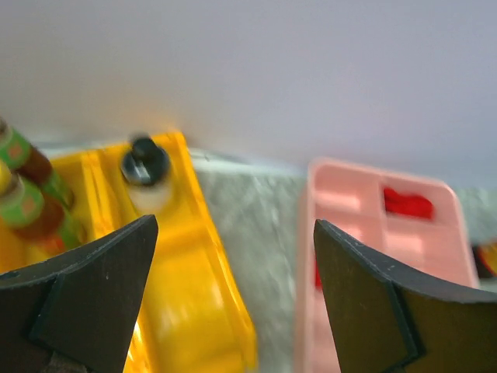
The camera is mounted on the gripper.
the black cap at x=145, y=165 sideways distance from gripper ... left: 11.0 cm
end effector lateral offset to the pink tray at x=342, y=194 ... right: 16.0 cm
forward gap from the fingertips along the gripper's axis to the black cap at x=145, y=165 ... 15.4 cm
tool tip to the pink tray at x=342, y=194 along axis ... 23.2 cm
